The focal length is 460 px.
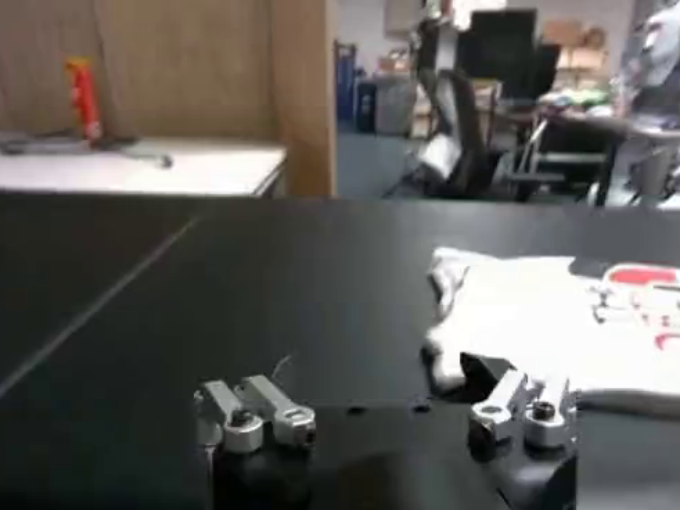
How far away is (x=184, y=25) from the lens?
4.582 ft

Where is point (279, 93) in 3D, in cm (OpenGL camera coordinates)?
(-19.2, 51.2, -145.6)

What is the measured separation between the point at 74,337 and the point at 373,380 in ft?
0.856

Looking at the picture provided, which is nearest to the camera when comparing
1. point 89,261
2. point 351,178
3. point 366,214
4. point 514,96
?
point 89,261

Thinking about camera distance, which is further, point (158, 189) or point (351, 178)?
point (351, 178)

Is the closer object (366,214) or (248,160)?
(366,214)

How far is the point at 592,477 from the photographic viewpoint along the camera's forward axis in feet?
0.835

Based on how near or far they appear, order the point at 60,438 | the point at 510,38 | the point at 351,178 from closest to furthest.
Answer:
the point at 60,438 → the point at 510,38 → the point at 351,178

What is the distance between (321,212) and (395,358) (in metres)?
0.376

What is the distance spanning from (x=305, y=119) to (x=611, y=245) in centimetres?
91.7

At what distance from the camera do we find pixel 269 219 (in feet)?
2.233

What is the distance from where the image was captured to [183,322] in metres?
0.424

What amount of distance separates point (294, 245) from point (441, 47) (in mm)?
3053

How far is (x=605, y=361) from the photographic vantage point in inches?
12.73

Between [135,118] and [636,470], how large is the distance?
5.250 ft

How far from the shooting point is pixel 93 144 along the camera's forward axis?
1.255 m

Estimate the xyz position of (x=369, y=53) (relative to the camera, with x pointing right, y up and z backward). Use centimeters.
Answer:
(45.1, 308.3, -696.8)

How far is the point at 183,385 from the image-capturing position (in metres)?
0.343

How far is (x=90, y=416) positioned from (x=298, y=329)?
0.171m

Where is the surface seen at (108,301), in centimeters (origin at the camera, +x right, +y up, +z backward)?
(-22.8, -4.6, -45.8)

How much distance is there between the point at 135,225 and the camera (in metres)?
0.659

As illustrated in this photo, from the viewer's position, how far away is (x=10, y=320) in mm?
422

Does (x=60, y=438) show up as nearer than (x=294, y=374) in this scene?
Yes
